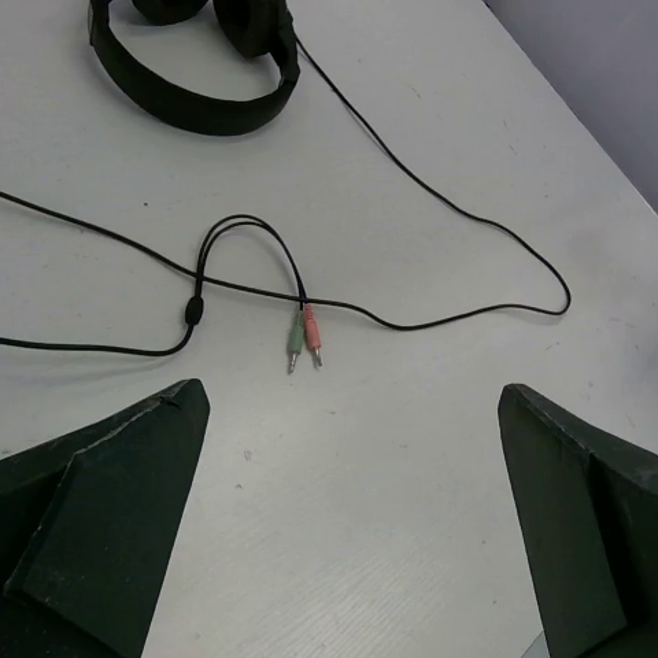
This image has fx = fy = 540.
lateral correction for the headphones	left
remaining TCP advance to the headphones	40.9 centimetres
